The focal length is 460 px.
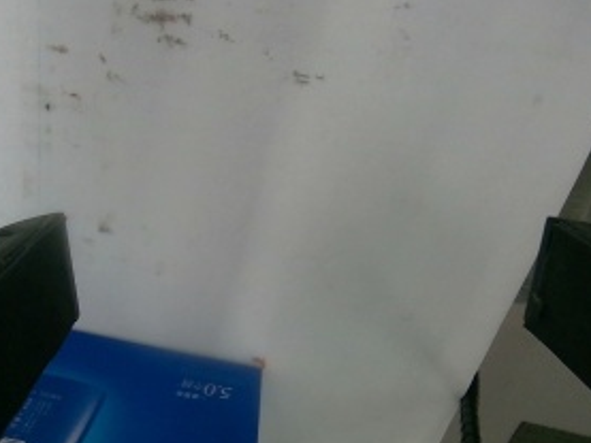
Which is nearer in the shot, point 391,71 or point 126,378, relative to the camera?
point 391,71

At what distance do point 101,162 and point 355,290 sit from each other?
0.555ft

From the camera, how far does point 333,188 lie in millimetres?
263

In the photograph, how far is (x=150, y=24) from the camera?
222mm

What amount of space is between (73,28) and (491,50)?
0.210 m

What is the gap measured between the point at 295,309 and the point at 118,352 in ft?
0.386

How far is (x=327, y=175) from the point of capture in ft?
0.852

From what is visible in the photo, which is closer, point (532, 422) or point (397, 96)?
point (397, 96)

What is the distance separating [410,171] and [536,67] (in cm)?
7.9

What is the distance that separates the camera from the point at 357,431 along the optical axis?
0.340m

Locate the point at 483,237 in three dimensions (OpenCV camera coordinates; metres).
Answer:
(0.108, 0.009, 0.280)

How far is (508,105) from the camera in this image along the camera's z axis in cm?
24.8

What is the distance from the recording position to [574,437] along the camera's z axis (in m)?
1.260

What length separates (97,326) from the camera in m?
0.296

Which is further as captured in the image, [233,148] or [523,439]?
[523,439]

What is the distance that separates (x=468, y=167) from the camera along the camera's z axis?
0.857ft

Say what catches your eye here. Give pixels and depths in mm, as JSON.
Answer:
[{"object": "blue box", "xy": [154, 409], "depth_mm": 261}]

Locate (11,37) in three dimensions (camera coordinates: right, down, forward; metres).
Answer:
(-0.145, -0.095, 0.221)
